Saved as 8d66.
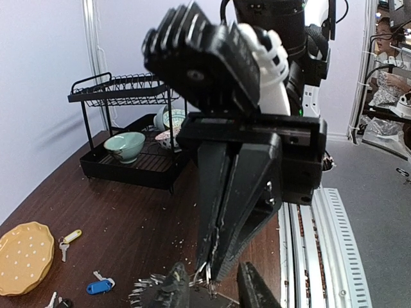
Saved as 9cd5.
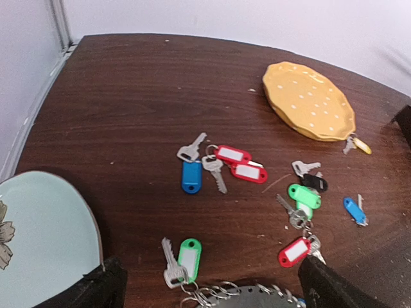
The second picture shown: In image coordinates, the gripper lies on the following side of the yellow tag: left.
